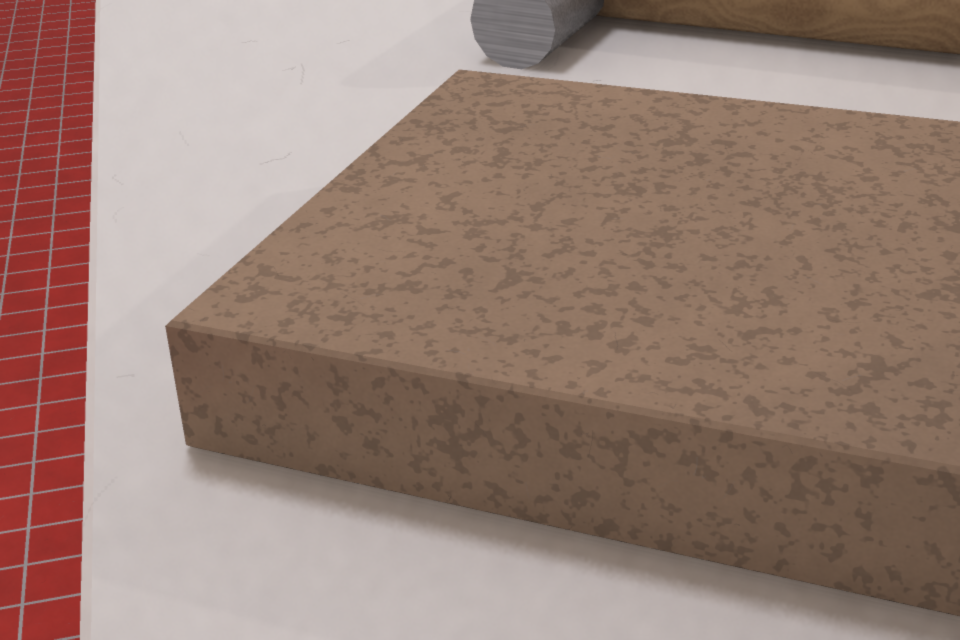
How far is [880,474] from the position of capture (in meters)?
0.185

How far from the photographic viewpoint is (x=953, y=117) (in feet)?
1.160

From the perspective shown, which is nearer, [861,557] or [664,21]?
[861,557]

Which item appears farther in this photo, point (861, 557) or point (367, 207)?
point (367, 207)

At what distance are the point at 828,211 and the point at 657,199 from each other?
0.032 meters

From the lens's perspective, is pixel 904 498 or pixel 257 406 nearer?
pixel 904 498

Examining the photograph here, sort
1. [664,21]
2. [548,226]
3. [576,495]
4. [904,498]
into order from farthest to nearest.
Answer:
[664,21]
[548,226]
[576,495]
[904,498]

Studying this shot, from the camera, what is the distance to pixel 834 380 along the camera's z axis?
0.200m

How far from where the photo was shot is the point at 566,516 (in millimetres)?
210

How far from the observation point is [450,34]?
0.426 metres

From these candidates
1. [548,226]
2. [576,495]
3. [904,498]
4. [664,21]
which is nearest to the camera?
[904,498]

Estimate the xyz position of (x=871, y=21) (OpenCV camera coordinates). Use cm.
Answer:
(11.4, -8.7, 38.9)

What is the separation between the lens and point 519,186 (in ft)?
0.863

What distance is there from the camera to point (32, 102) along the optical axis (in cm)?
218.7

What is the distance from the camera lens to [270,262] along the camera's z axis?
0.782ft

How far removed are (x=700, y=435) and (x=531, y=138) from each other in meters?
0.108

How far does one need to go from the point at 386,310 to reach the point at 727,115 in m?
0.107

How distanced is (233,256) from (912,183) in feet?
0.473

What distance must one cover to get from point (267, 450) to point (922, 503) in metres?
0.106

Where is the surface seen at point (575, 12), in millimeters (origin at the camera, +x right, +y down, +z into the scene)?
(28, -91, 398)

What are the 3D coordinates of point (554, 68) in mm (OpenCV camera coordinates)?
(22, -74, 396)

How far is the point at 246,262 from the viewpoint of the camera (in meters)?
0.239

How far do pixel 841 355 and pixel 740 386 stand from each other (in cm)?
1.9
